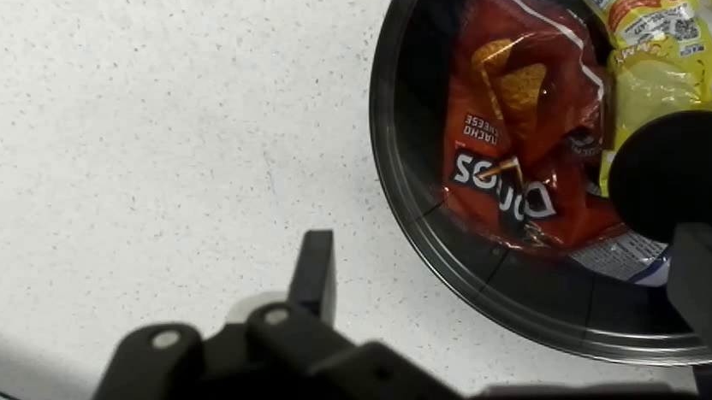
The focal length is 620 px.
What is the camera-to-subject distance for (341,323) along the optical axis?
0.47 metres

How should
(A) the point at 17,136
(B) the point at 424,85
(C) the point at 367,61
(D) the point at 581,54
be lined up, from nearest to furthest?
(D) the point at 581,54 → (B) the point at 424,85 → (C) the point at 367,61 → (A) the point at 17,136

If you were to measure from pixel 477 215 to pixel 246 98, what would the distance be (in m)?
0.17

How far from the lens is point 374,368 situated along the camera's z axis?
0.09 meters

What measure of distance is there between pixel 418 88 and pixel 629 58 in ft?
0.37

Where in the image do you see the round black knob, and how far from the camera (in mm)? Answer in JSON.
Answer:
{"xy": [688, 167], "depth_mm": 234}

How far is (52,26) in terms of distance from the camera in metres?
0.41

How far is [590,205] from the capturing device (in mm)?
308

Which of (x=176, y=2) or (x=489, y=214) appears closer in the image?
(x=489, y=214)

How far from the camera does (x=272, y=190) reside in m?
0.43

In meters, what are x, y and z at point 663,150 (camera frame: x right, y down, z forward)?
(0.118, -0.019, 0.233)

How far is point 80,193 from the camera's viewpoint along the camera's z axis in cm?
47.5

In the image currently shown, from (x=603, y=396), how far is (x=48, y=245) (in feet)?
1.65

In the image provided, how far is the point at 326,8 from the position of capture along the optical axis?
36.2 centimetres

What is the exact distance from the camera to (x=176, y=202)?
45.7 centimetres

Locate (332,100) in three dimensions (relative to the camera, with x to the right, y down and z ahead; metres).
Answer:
(-0.014, -0.062, 0.389)

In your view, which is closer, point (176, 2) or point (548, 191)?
point (548, 191)

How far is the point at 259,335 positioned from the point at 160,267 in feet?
1.33
